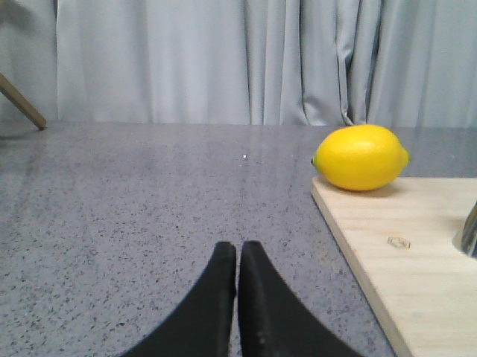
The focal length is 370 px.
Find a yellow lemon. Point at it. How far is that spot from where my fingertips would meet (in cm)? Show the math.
Where the fingertips would meet: pixel (237, 267), depth ≈ 11.6 cm
Yellow lemon: pixel (360, 158), depth ≈ 35.1 cm
Ahead = object depth - fingertip depth = 35.1 - 11.6 = 23.5 cm
Right of the fingertips ≈ 11.6 cm
Down from the fingertips ≈ -3.8 cm
Straight-line distance = sqrt(ahead^2 + right^2 + down^2) = sqrt(23.5^2 + 11.6^2 + (-3.8)^2) = 26.5 cm
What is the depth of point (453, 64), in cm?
72.4
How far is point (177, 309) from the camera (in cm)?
7.6
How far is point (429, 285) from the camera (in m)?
0.244
